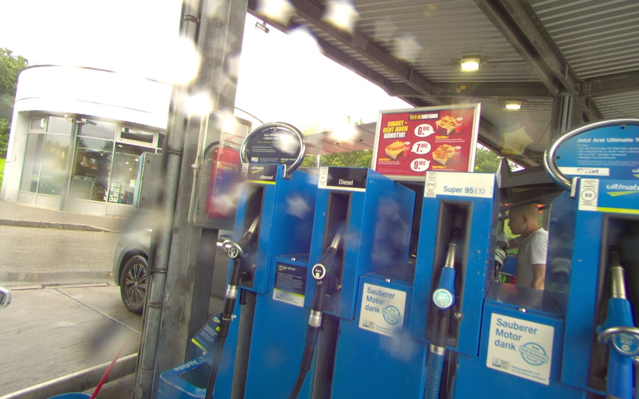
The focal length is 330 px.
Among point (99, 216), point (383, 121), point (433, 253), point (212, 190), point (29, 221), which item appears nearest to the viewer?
point (383, 121)

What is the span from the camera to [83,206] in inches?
510

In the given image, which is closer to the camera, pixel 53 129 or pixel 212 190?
pixel 212 190

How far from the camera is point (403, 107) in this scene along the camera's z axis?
1.41m

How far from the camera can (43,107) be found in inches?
504

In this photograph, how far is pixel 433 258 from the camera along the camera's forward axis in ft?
7.54

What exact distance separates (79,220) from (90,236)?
2249 mm

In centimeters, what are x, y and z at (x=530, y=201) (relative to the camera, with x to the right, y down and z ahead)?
(136, -4, 214)

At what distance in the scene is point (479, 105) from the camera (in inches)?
47.4

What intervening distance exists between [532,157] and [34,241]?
1696cm

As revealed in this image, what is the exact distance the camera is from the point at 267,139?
133cm

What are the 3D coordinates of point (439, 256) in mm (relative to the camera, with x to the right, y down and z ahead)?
(825, 321, 2294)

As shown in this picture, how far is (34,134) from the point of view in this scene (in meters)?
13.9

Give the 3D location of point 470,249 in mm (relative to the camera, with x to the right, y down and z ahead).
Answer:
(1003, 266, 2210)

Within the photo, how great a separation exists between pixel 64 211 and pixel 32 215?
2.99 m

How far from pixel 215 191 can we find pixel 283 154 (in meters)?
0.61

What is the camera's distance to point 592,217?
1.18m

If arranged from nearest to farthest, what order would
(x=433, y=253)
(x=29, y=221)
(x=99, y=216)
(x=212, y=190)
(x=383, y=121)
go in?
(x=383, y=121)
(x=212, y=190)
(x=433, y=253)
(x=29, y=221)
(x=99, y=216)

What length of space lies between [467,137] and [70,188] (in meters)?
15.7

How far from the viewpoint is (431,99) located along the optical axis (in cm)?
138

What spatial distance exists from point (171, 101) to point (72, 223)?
9.80m

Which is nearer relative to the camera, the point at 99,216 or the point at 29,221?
the point at 29,221

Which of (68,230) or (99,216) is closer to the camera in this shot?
(68,230)
